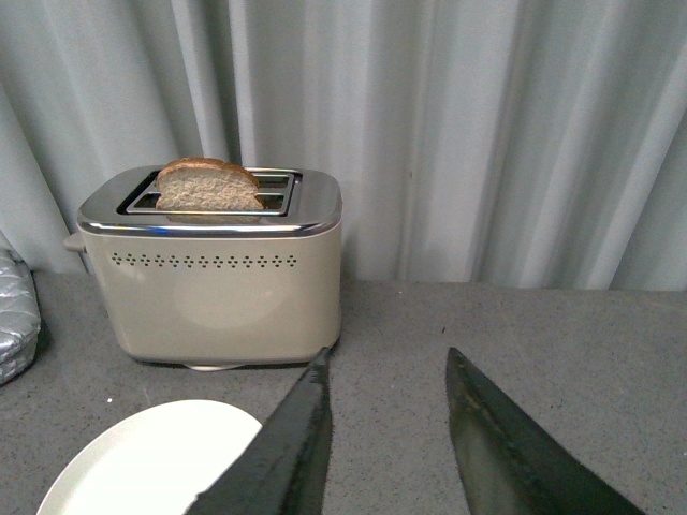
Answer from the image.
> Quick check: fingertips to the bread at (191, 182), along the approach axis, how far?
A) 109.0 cm
B) 30.3 cm
C) 57.4 cm
B) 30.3 cm
> Which direction, left or right, aligns the end effector with the plate at (148, 466)?
A) left
B) right
A) left
> Work out whether, in its camera frame, the gripper shifts up or down to point straight at the plate at (148, 466).
A) down
B) up
A) down
